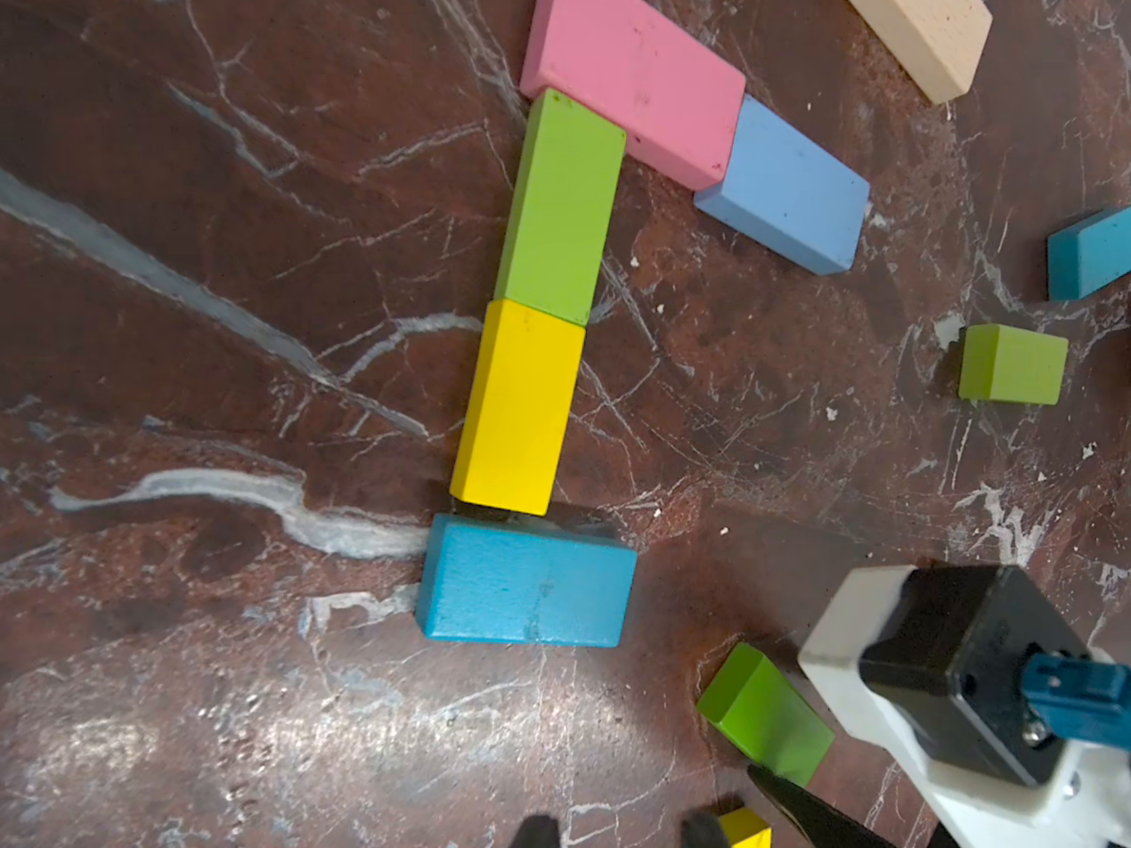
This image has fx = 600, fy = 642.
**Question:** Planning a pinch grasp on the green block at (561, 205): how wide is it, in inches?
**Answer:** Best guess: 1.0 inches.

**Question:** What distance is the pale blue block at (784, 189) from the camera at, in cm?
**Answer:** Roughly 18.9 centimeters.

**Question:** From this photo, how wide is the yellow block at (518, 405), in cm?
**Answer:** Around 2.7 centimeters, I'd say.

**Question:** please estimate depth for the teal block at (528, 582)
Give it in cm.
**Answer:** That's 16.7 centimeters.

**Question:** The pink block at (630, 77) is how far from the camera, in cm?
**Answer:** I'd estimate 15.8 centimeters.

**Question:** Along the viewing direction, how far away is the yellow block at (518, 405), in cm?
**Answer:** Somewhere near 15.9 centimeters.

